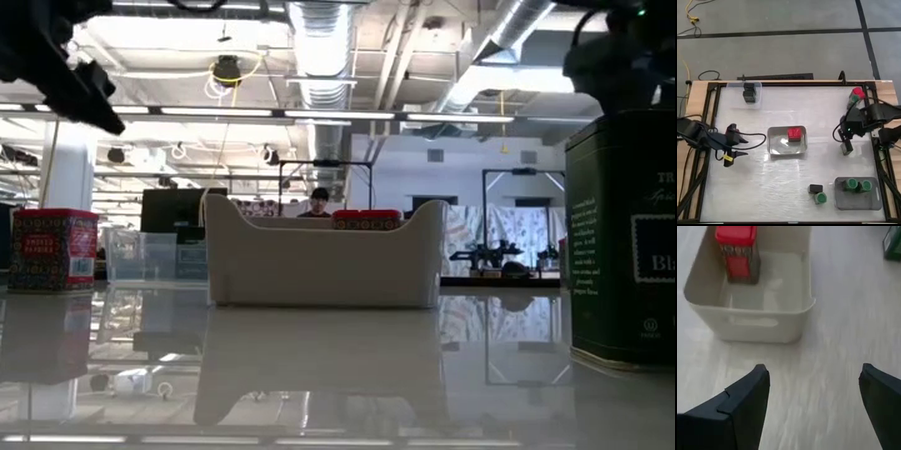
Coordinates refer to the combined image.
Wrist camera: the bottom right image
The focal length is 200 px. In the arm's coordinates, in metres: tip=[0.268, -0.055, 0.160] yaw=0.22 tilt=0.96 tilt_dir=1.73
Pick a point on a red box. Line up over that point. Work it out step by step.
Red box: at (736, 252)
Going straight down, the gripper lands at: (792, 430)
Error right in the image ≈ -0.082 m
Error up in the image ≈ 0.199 m
Image right, in the arm's axes = (cos(yaw), sin(yaw)) = (cos(0.22), sin(0.22)) = (0.976, 0.218)
Image up, in the arm's axes = (-sin(yaw), cos(yaw)) = (-0.218, 0.976)
Move = error right · image right + error up · image up = -0.082 · (0.976, 0.218) + 0.199 · (-0.218, 0.976) = (-0.123, 0.176) m
New position = tip + move = (0.268, -0.055) + (-0.123, 0.176) = (0.145, 0.121) m
Distance to move = √((-0.123)² + 0.176²) = 0.215 m
Lined up already (within 0.02 m)? 0.215 ≥ 0.02, so no
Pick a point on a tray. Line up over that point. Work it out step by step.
Tray: at (749, 329)
Going straight down, the gripper lands at: (792, 430)
Error right in the image ≈ -0.055 m
Error up in the image ≈ 0.097 m
Image right, in the arm's axes = (cos(yaw), sin(yaw)) = (cos(0.22), sin(0.22)) = (0.976, 0.218)
Image up, in the arm's axes = (-sin(yaw), cos(yaw)) = (-0.218, 0.976)
Move = error right · image right + error up · image up = -0.055 · (0.976, 0.218) + 0.097 · (-0.218, 0.976) = (-0.075, 0.083) m
New position = tip + move = (0.268, -0.055) + (-0.075, 0.083) = (0.193, 0.028) m
Distance to move = √((-0.075)² + 0.083²) = 0.112 m
Lined up already (within 0.02 m)? 0.112 ≥ 0.02, so no
